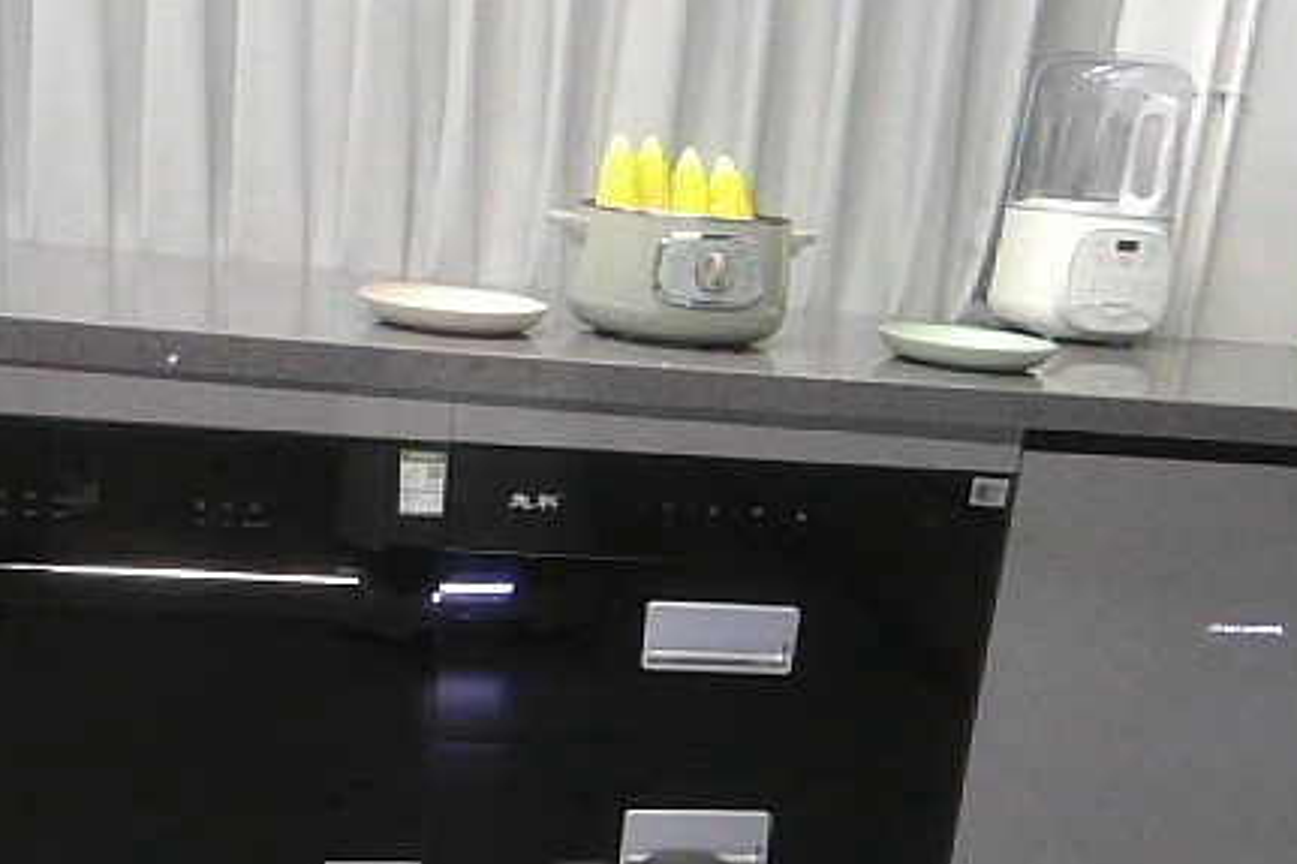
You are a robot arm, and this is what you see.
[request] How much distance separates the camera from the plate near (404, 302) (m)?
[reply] Approximately 1.577 meters
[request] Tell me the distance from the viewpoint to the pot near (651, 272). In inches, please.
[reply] Approximately 59.7 inches
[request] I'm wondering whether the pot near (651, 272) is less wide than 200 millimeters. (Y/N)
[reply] Y
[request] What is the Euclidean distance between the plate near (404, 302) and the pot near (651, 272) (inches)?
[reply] Approximately 10.5 inches
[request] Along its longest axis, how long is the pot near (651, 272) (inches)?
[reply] Approximately 9.2 inches
